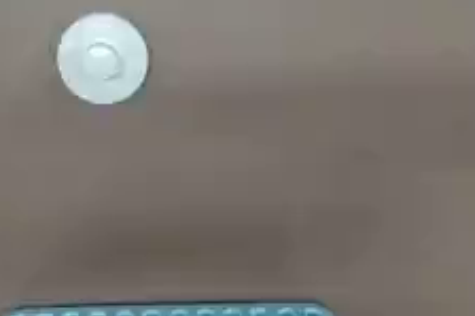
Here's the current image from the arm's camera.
(1) what depth is the metal lid at
Use centimetres. No need to be exact. Digits only.
Solution: 54
(2) Wider than 4 centimeters? I mean the metal lid.
Solution: Yes.
